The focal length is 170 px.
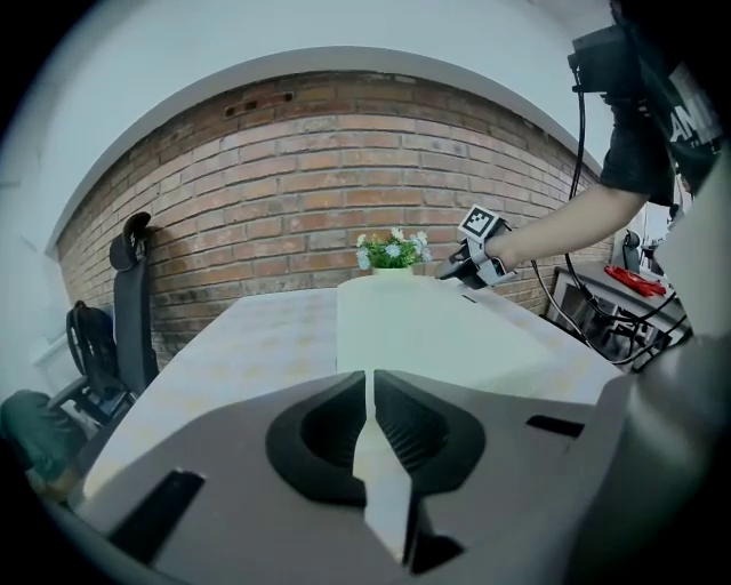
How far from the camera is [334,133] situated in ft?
1.298

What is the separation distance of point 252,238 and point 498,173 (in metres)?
0.899

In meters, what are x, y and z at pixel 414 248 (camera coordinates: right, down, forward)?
(0.116, -0.103, 0.418)

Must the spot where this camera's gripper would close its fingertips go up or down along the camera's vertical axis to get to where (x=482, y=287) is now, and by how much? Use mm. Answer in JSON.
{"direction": "up", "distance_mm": 58}

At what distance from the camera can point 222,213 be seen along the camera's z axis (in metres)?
0.419

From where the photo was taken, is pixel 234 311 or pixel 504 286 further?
pixel 504 286

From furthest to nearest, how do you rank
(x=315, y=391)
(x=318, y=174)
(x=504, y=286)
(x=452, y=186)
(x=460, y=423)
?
1. (x=504, y=286)
2. (x=452, y=186)
3. (x=318, y=174)
4. (x=315, y=391)
5. (x=460, y=423)

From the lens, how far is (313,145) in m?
0.401

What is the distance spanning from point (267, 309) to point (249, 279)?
15.5cm

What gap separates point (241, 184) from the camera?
0.403 metres

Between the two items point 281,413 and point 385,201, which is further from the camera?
point 385,201

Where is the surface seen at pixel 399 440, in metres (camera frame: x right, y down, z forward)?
(0.018, 0.087, 0.080)

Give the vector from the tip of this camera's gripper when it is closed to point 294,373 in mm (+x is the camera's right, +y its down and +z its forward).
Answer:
(-120, 74, 126)

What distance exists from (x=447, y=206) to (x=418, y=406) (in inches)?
23.88

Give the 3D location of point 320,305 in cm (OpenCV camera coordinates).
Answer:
(-12.4, 4.3, 44.4)

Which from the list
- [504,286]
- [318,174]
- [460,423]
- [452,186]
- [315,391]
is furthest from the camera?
[504,286]

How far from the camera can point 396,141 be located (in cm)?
42.6

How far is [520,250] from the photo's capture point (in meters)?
0.254

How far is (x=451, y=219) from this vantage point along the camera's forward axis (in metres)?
0.532

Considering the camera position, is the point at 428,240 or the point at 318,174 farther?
the point at 428,240

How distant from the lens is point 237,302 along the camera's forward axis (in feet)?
1.621

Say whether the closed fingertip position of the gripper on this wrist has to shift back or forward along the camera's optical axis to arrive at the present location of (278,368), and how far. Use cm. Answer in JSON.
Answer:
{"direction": "forward", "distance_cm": 13.4}

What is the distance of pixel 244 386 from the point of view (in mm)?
205

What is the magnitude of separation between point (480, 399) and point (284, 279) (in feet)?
1.846

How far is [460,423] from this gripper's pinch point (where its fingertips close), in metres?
0.066

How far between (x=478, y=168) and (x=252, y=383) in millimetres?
848
